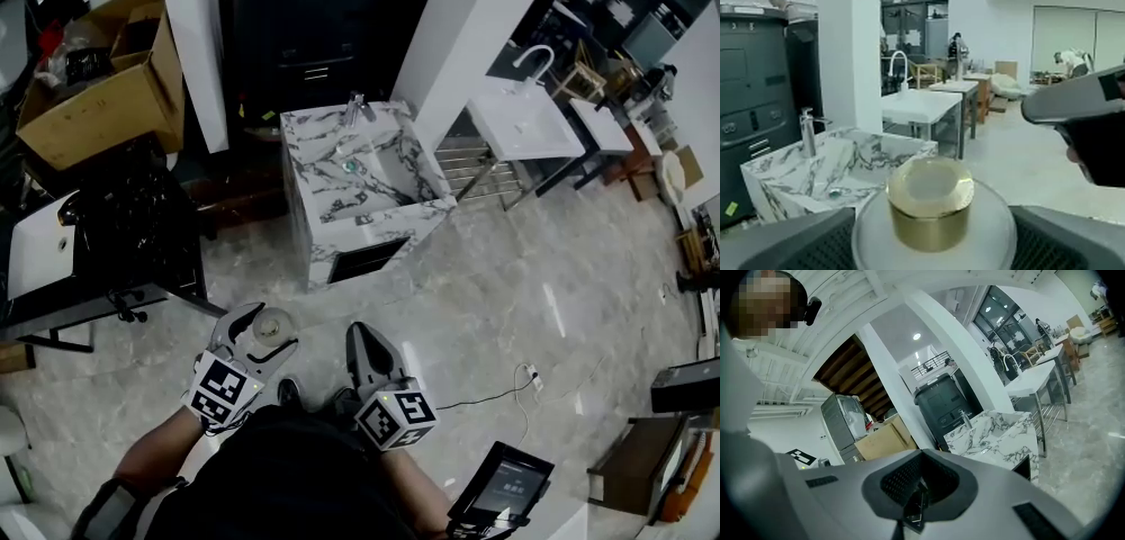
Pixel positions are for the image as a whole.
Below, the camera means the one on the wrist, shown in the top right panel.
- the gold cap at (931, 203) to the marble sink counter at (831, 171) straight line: 0.805 m.
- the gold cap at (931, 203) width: 0.029 m.
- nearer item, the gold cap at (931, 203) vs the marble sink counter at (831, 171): The gold cap.
